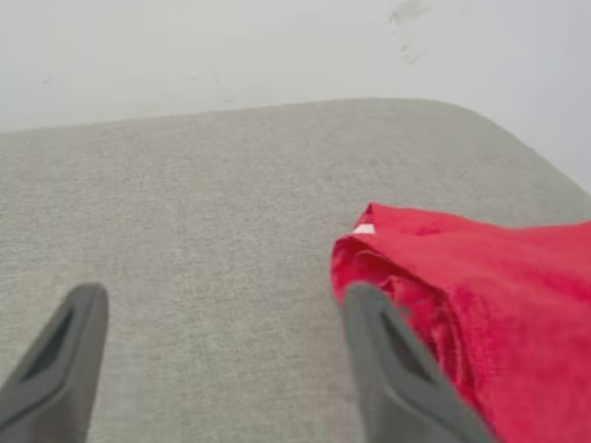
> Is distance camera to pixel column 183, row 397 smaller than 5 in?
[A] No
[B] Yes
[A]
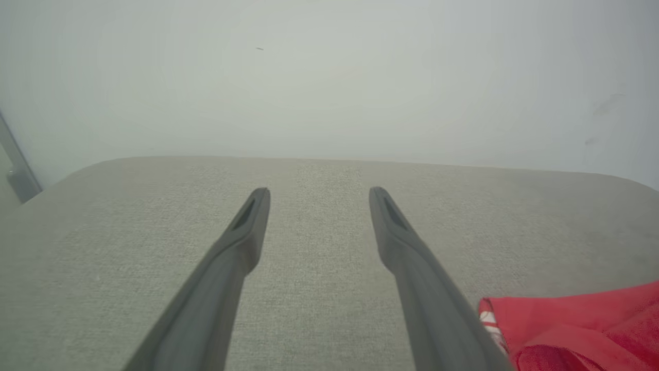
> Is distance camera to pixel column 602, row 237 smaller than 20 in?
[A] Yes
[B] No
[A]
